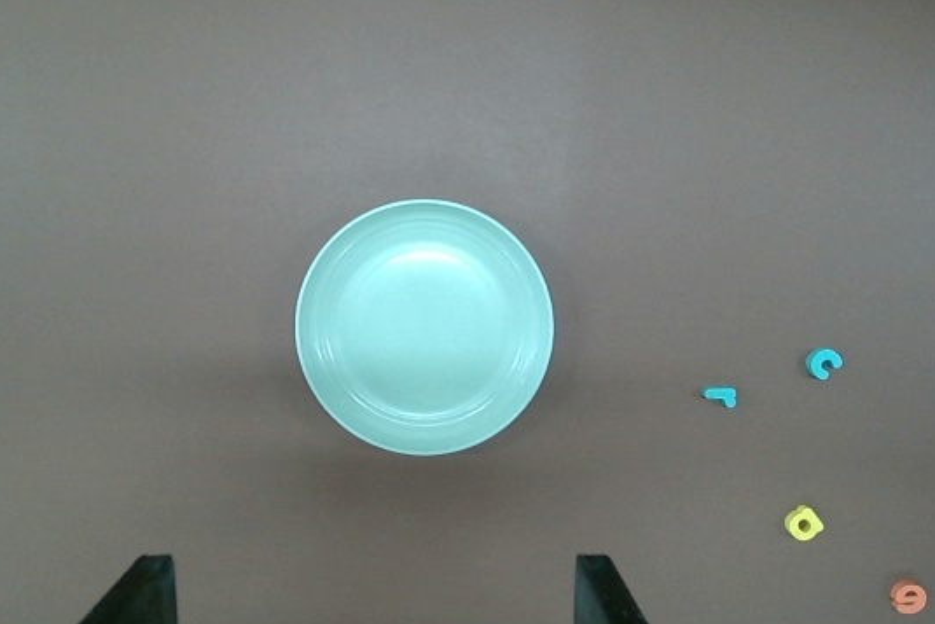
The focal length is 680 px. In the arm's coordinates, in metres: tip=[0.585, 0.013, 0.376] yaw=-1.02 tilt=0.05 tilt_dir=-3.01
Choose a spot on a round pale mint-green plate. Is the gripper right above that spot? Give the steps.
Round pale mint-green plate: at (423, 327)
Spot straight below the gripper: (416, 329)
Offset right in the picture ≈ 0.006 m
Offset up in the picture ≈ 0.001 m
Picture right, in the arm's axes = (cos(yaw), sin(yaw)) = (cos(-1.02), sin(-1.02)) = (0.523, -0.852)
Picture up, in the arm's axes = (-sin(yaw), cos(yaw)) = (0.852, 0.523)
Move = offset right × picture right + offset up × picture up = 0.006 × (0.523, -0.852) + 0.001 × (0.852, 0.523) = (0.004, -0.005) m
Goal = tip + move = (0.585, 0.013) + (0.004, -0.005) = (0.589, 0.008) m
Distance to move = √(0.004² + (-0.005)²) = 0.006 m
Lined up (within 0.02 m)? 0.006 < 0.02, so yes
